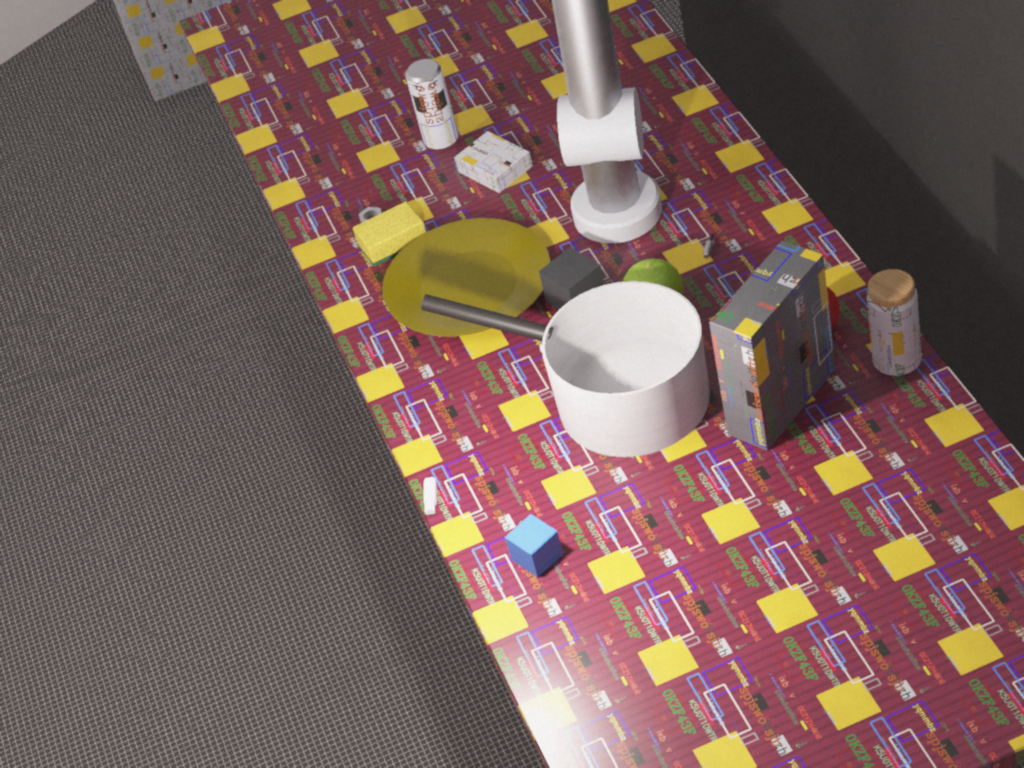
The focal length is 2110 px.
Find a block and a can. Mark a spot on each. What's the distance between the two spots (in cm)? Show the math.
Block: at (534, 545), depth ≈ 250.6 cm
Can: at (432, 104), depth ≈ 307.0 cm
Difference across the image ≈ 61.6 cm
Depth difference = 307.0 − 250.6 = 56.4 cm
Distance = √(difference across the image² + depth difference²) = √(61.6² + 56.4²) = 83.5 cm
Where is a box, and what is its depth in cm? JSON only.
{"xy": [493, 161], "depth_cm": 304.7}
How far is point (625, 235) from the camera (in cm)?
290.5
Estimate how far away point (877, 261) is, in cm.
338.2
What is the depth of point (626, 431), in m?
2.603
